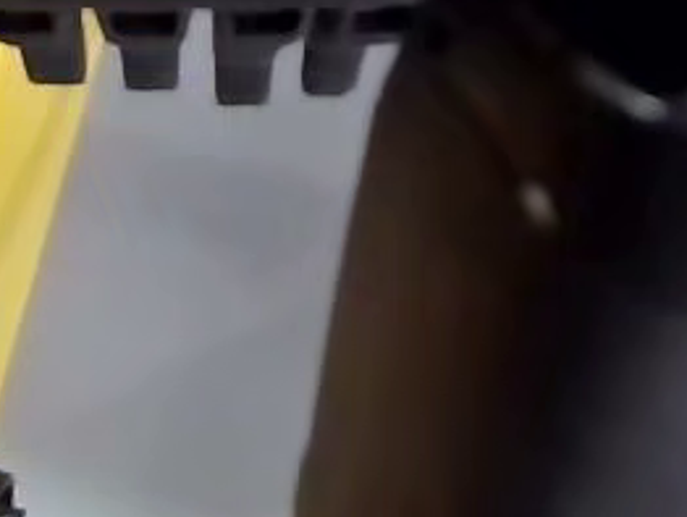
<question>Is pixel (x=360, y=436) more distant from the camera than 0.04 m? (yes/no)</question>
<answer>Yes.</answer>
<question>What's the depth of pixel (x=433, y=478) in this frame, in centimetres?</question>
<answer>5.7 cm, roughly.</answer>
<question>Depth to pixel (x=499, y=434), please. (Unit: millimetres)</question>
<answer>Looks like 52 mm.</answer>
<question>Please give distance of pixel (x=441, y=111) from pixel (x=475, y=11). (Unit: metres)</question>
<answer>It's about 0.007 m.</answer>
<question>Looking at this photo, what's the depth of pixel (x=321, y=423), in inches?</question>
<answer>It's roughly 2.8 in from the lens.</answer>
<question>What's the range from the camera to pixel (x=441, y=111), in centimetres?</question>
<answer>About 5.4 cm.</answer>
